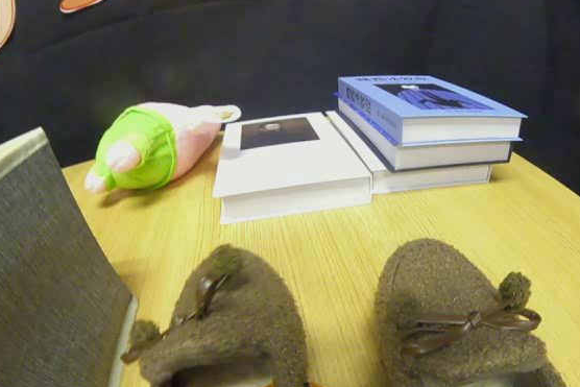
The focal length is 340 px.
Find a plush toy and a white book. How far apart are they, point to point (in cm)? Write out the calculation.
Plush toy: pixel (159, 136), depth ≈ 35.6 cm
White book: pixel (293, 170), depth ≈ 35.9 cm
Offset in the image plane ≈ 16.5 cm
Depth offset = 35.9 - 35.6 = 0.3 cm
Distance = √(offset in the image plane² + depth offset²) = √(16.5² + 0.3²) = 16.5 cm
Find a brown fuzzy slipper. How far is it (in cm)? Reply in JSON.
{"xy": [228, 349], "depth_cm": 13.2}
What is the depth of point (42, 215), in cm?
14.1
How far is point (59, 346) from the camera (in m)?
0.139
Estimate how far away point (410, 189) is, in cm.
36.8
